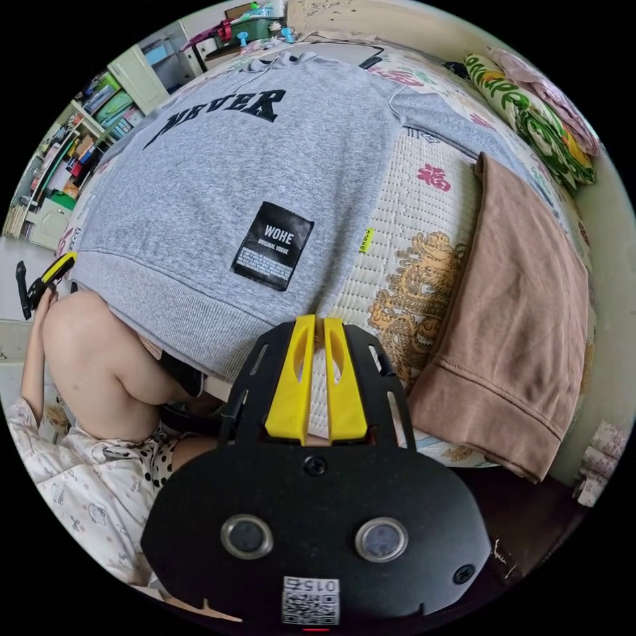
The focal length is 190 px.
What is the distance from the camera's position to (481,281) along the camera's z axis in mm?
229

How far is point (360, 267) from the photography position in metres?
0.279

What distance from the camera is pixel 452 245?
0.895 ft

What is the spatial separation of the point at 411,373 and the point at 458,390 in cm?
7.9

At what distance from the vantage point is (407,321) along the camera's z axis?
0.274m

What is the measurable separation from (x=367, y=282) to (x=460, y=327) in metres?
0.156

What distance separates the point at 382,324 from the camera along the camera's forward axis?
0.904 feet

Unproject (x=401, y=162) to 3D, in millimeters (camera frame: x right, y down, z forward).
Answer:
(173, -329, 280)

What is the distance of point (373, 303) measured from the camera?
0.277m

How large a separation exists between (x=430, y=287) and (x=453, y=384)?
15.5 cm

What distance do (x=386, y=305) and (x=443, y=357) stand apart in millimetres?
114

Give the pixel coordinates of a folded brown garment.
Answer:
(523, 311)

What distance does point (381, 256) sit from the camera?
0.277 m

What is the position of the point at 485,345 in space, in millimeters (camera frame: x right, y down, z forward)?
(256, 34, 217)

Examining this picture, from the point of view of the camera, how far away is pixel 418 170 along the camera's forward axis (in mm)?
279
